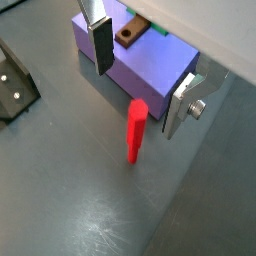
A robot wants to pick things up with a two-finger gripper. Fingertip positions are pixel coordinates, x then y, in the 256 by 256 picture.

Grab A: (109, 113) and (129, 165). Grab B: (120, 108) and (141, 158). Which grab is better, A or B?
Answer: B

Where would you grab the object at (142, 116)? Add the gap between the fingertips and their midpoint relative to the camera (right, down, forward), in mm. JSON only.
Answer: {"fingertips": [[118, 125], [152, 132]], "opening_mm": 43, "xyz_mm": [13, 1, 196]}

